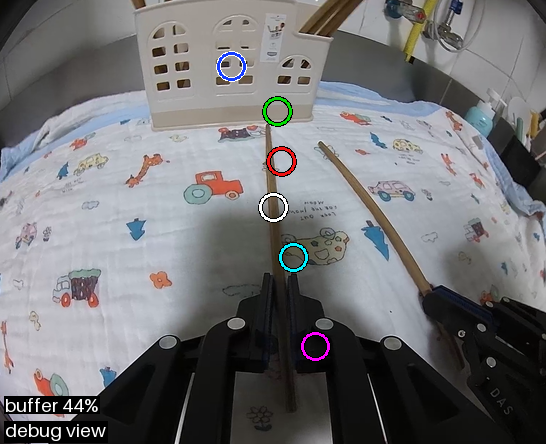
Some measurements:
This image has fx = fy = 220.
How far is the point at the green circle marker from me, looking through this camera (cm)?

22.3 cm

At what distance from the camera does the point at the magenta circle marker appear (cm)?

7.0 cm

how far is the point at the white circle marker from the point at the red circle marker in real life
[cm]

5.5 cm

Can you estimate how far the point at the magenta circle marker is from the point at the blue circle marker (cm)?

22.2 cm

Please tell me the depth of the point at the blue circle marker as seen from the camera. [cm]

16.9 cm

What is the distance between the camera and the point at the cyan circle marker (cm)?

13.8 cm

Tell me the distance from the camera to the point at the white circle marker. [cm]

15.8 cm

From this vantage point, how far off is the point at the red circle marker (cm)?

19.1 cm

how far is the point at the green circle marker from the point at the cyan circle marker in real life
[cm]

16.8 cm

